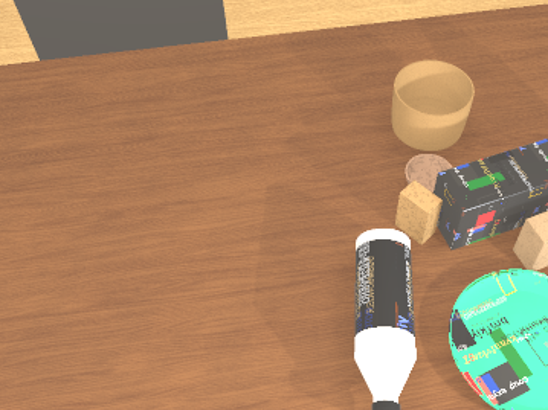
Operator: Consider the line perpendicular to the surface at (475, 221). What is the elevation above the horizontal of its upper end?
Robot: 0°.
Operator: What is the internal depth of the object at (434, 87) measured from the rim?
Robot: 7 cm.
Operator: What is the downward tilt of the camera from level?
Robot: 55°.
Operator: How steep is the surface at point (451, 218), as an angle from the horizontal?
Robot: 90°.
